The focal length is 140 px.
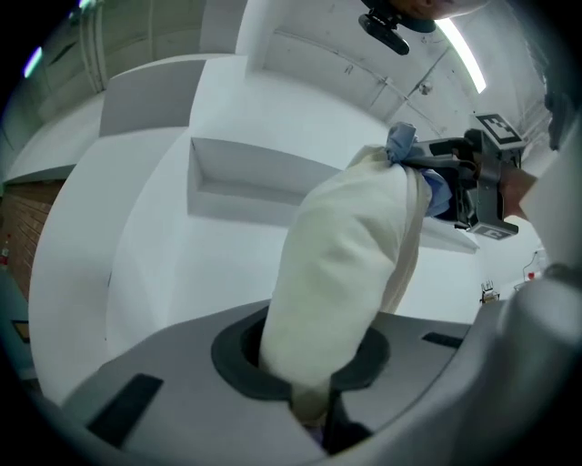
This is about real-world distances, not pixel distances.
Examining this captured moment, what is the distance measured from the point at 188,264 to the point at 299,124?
0.60 metres

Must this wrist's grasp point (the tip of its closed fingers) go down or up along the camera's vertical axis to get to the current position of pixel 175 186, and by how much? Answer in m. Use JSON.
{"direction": "up", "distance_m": 0.162}

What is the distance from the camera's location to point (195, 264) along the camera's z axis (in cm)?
30.6

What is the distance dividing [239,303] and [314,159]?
0.43 meters

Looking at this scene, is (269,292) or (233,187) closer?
(269,292)

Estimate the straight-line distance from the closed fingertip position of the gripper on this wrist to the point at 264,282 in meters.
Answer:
0.26

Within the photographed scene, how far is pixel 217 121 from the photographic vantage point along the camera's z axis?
32.0cm

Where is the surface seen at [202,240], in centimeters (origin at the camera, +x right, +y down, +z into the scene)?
(-24.9, 2.5, 33.5)

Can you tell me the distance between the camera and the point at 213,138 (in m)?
0.29

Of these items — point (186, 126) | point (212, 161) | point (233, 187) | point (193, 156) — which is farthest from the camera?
point (233, 187)

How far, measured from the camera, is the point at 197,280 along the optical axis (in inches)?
11.54

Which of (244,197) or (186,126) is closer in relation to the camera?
(186,126)

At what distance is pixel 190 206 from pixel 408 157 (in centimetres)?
50.1

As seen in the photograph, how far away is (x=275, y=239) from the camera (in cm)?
40.5

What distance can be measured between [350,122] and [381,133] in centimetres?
46.7

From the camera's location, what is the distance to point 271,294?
338 millimetres

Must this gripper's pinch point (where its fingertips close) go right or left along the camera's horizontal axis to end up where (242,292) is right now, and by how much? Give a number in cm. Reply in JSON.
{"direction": "left", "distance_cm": 13.7}

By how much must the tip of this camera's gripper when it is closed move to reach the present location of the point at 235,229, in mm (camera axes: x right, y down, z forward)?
(-177, -59, 269)

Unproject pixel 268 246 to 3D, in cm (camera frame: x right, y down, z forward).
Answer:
(-7.2, 4.2, 39.0)

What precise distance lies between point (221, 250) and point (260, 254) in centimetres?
10.7

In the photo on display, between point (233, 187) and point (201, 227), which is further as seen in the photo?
point (233, 187)

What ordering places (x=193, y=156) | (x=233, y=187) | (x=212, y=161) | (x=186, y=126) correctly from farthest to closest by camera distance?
1. (x=233, y=187)
2. (x=212, y=161)
3. (x=193, y=156)
4. (x=186, y=126)

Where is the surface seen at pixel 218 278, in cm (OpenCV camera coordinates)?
(-18.9, 11.8, 31.3)

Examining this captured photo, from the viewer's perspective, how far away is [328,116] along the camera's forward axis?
0.61m

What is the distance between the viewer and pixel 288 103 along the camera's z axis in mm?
534

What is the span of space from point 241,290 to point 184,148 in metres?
0.39

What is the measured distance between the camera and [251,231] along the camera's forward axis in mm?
392
